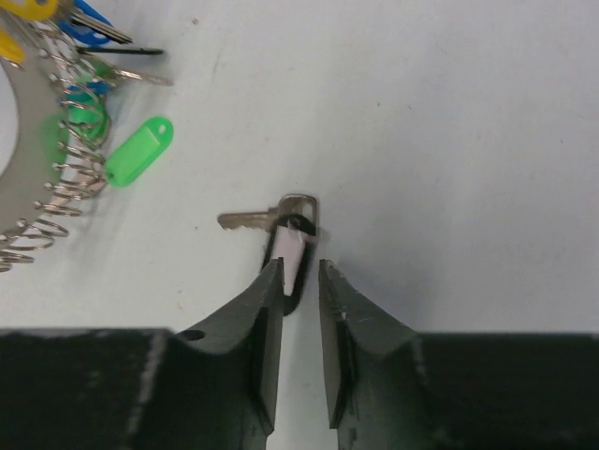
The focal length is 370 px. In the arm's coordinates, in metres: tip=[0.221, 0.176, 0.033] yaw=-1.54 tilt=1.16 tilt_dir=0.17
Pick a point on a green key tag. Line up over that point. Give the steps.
Green key tag: at (146, 144)
Going straight down, the gripper lands at: (315, 274)
Gap right in the picture ≈ -0.096 m
Gap up in the picture ≈ 0.076 m
Picture right, in the arm's axes = (cos(yaw), sin(yaw)) = (cos(-1.54), sin(-1.54)) = (0.031, -1.000)
Picture up, in the arm's axes = (-sin(yaw), cos(yaw)) = (1.000, 0.031)
Move = gap right · picture right + gap up · picture up = -0.096 · (0.031, -1.000) + 0.076 · (1.000, 0.031) = (0.073, 0.098) m
Goal = tip + move = (0.221, 0.176) + (0.073, 0.098) = (0.294, 0.274) m
Length of the move = √(0.073² + 0.098²) = 0.122 m
Lined up before moving (within 0.02 m)? 0.122 ≥ 0.02, so no
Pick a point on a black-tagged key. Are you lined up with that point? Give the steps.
Black-tagged key: at (292, 243)
Going straight down, the gripper lands at: (315, 274)
Gap right in the picture ≈ -0.011 m
Gap up in the picture ≈ 0.014 m
Picture right, in the arm's axes = (cos(yaw), sin(yaw)) = (cos(-1.54), sin(-1.54)) = (0.031, -1.000)
Picture up, in the arm's axes = (-sin(yaw), cos(yaw)) = (1.000, 0.031)
Move = gap right · picture right + gap up · picture up = -0.011 · (0.031, -1.000) + 0.014 · (1.000, 0.031) = (0.014, 0.011) m
Goal = tip + move = (0.221, 0.176) + (0.014, 0.011) = (0.235, 0.187) m
Length of the move = √(0.014² + 0.011²) = 0.018 m
Lined up (within 0.02 m)? 0.018 < 0.02, so yes
